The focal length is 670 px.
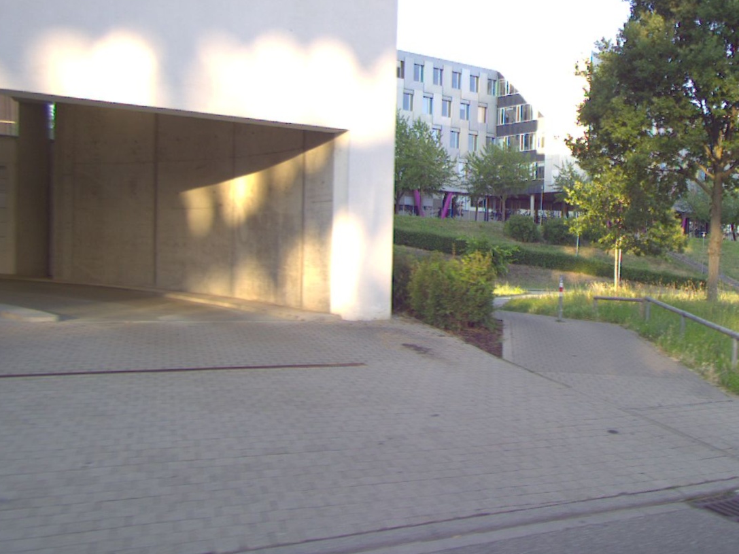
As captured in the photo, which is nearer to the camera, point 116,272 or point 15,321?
point 15,321

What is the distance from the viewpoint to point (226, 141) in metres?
15.9

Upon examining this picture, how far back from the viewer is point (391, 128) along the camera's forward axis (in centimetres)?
1329

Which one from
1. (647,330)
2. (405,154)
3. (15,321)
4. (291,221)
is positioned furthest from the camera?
(405,154)

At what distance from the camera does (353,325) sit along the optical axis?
1155cm

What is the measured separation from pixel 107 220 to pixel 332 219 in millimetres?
7322

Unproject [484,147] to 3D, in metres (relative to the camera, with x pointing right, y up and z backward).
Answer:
(12.98, 13.97, -74.51)

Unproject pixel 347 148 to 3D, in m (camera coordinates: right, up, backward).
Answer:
(-0.37, 2.32, -12.86)

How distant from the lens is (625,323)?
13.3 m

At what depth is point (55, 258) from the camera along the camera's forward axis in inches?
720

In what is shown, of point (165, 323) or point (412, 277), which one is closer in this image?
point (165, 323)

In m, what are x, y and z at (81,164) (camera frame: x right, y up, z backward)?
(-7.00, 2.67, -17.99)

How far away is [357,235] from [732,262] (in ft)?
231

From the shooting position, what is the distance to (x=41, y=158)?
19.9 metres

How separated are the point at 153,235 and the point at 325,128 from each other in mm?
5967

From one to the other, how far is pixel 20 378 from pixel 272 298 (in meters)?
7.34

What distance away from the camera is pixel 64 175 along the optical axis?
1821cm

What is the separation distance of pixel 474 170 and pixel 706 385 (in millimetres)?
66898

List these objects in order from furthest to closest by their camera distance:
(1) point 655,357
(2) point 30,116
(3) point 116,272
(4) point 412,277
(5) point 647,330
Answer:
(2) point 30,116
(3) point 116,272
(4) point 412,277
(5) point 647,330
(1) point 655,357

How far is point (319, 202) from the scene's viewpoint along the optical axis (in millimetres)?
13569

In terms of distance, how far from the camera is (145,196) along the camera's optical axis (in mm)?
17288

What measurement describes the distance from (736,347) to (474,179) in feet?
210

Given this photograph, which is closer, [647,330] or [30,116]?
[647,330]
